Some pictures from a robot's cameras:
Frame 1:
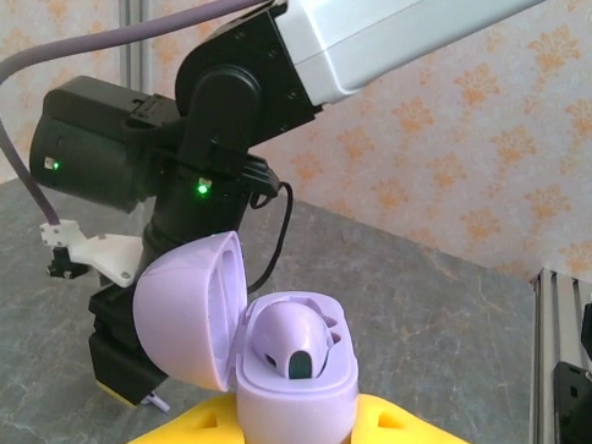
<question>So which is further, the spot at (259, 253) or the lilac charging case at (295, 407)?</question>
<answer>the spot at (259, 253)</answer>
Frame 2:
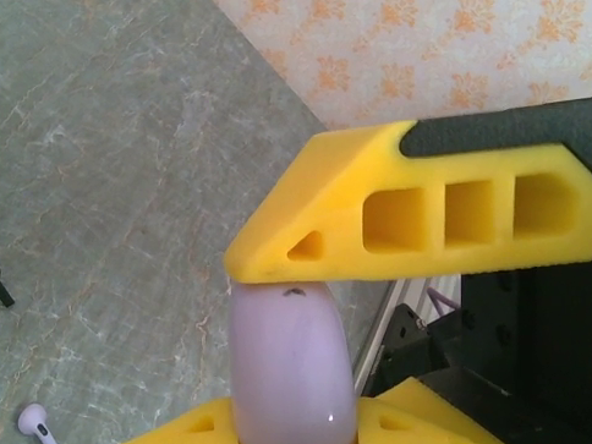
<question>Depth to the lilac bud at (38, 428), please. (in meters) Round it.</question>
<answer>0.26 m</answer>
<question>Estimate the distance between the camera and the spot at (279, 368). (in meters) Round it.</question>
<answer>0.07 m</answer>
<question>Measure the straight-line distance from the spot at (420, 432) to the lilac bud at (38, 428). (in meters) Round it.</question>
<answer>0.27 m</answer>
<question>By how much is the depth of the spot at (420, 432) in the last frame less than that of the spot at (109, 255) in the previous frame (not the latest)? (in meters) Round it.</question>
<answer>0.26 m</answer>
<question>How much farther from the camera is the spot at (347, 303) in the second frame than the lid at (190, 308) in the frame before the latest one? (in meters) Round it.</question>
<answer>0.44 m</answer>
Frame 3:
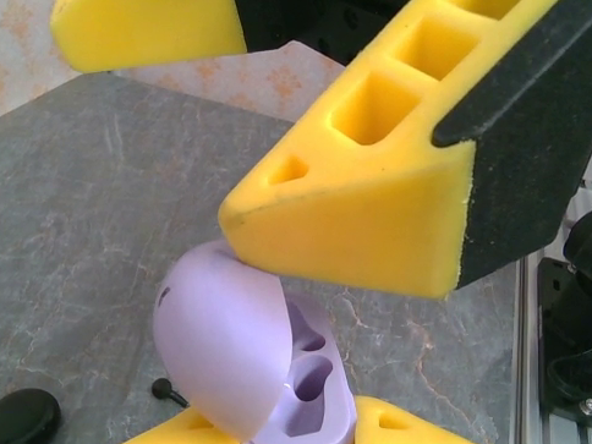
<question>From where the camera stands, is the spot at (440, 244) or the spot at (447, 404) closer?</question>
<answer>the spot at (440, 244)</answer>
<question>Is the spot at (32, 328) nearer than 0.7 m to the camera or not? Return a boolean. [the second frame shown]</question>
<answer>true</answer>
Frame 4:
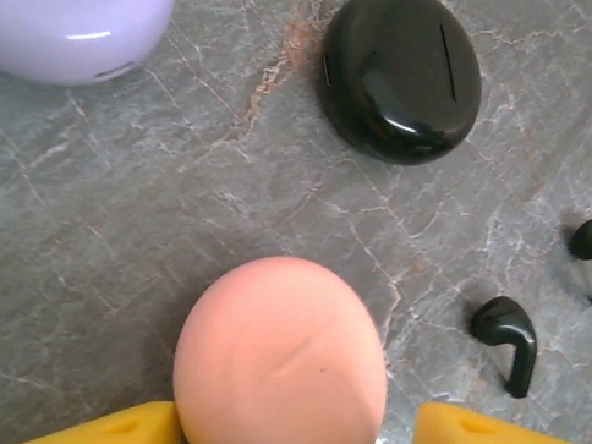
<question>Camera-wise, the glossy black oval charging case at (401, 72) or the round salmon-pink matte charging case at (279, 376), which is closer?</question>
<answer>the round salmon-pink matte charging case</answer>
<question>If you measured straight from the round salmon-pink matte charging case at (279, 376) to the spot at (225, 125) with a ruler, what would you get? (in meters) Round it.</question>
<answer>0.06 m</answer>
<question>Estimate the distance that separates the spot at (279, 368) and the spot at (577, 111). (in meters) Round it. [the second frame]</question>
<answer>0.06 m</answer>
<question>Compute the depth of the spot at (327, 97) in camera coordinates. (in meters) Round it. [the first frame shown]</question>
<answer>0.25 m</answer>
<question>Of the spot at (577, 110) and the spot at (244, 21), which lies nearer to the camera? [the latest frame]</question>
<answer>the spot at (244, 21)</answer>
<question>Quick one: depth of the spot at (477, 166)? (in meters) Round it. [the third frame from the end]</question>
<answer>0.08 m</answer>
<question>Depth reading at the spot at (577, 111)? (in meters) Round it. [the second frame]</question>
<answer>0.08 m</answer>
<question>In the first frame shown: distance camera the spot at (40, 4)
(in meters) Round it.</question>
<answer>0.66 m</answer>
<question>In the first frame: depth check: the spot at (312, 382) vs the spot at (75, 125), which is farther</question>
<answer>the spot at (75, 125)</answer>
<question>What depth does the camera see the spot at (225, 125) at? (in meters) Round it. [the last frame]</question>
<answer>0.12 m</answer>
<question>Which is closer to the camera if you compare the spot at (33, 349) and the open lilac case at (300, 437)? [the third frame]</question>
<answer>the open lilac case at (300, 437)</answer>
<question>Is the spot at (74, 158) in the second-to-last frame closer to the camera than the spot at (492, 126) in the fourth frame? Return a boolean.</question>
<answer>false</answer>
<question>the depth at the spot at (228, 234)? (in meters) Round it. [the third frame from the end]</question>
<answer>0.45 m</answer>
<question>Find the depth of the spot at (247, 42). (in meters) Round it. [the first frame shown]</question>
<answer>0.23 m</answer>
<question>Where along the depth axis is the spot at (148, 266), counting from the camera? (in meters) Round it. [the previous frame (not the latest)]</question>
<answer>0.48 m</answer>
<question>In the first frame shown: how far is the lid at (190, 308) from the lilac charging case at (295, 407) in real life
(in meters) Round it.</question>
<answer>0.02 m</answer>
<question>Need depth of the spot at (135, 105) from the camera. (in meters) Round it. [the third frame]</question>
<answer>0.73 m</answer>
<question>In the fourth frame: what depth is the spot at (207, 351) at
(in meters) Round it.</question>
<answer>0.09 m</answer>
